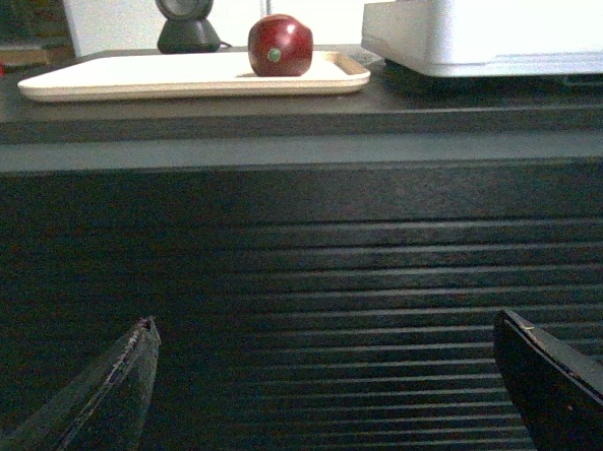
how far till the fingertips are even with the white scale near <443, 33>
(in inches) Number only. 9.8
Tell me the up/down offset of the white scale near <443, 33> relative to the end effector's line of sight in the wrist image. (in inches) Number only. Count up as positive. 2.1
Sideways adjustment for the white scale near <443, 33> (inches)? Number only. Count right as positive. 4.1
